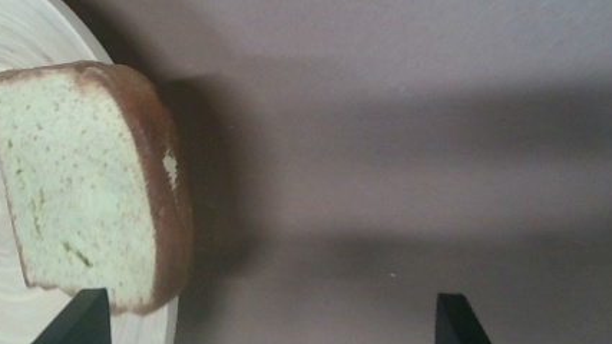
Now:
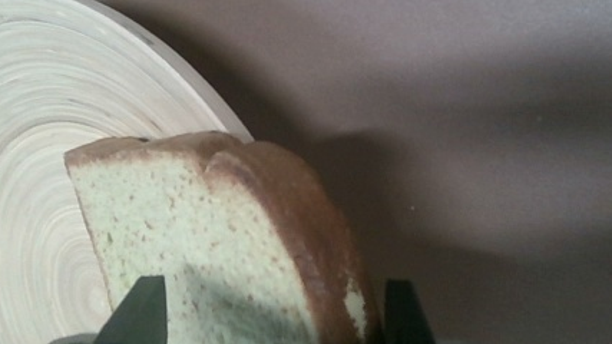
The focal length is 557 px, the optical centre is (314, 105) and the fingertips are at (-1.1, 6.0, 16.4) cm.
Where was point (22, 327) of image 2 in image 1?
out of view
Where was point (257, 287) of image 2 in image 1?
[110, 156]
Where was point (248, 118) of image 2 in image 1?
[119, 57]
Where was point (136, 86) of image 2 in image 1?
[35, 28]
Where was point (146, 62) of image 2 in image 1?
[43, 9]
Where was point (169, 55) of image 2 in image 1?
[60, 5]
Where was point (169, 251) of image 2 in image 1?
[53, 143]
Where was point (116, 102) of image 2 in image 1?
[19, 41]
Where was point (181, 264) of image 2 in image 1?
[61, 151]
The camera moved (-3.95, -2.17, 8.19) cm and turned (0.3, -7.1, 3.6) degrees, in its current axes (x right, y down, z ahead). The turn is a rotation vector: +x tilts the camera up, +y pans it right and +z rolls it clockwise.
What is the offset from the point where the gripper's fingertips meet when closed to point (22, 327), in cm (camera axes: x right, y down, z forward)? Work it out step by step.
Match in image 1: out of view, so can't triangulate
Depth by eye: about 29.7 cm
Right of the camera: about -15.8 cm
Down from the camera: about 12.0 cm
From the fingertips = (right, down, depth) - fingertips = (-15.8, 12.0, 29.7) - (-1.1, 6.0, 16.4) = (-14.7, 6.0, 13.3) cm
Between the fingers? no
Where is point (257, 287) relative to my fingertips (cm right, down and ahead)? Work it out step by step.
Match in image 1: (110, 156)
Lens distortion: small
Corrected for the turn = (110, 156) rotated by (-0.3, 7.1, -3.6) degrees = (189, 167)
Parallax in y = 167 - 287 = -120 px
Pixels from centre = 167 - 105 = 62 px
Depth = (focal length * move down - pixels from centre * move ahead) / parallax = (557 * (-2.17) - 62 * 8.19) / (-120) = (-1208.69 - 507.78) / (-120) = -1716.47 / (-120) = 14.3 cm
Right of the camera = (x - centre x) * depth / focal length = (257 - 314) * 14.3 / 557 = -1.5 cm
Down from the camera = (y - centre y) * depth / focal length = (287 - 105) * 14.3 / 557 = 4.7 cm
From the fingertips = (right, down, depth) - fingertips = (-1.5, 4.7, 14.3) - (-1.1, 6.0, 16.4) = (-0.4, -1.3, -2.1) cm
Between the fingers? maybe
